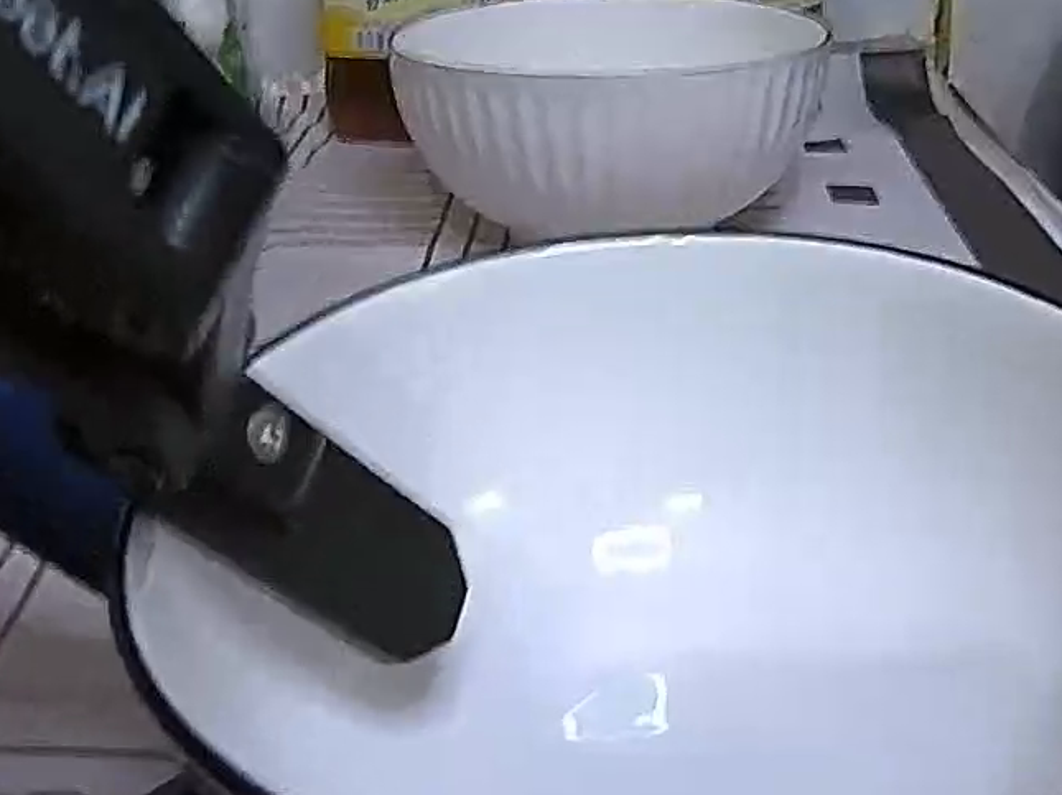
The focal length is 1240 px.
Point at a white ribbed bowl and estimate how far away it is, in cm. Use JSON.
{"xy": [580, 114], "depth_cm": 28.1}
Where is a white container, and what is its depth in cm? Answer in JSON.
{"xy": [863, 583], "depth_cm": 16.5}
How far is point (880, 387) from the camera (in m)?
0.169
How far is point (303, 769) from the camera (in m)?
0.124
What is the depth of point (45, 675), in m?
0.182
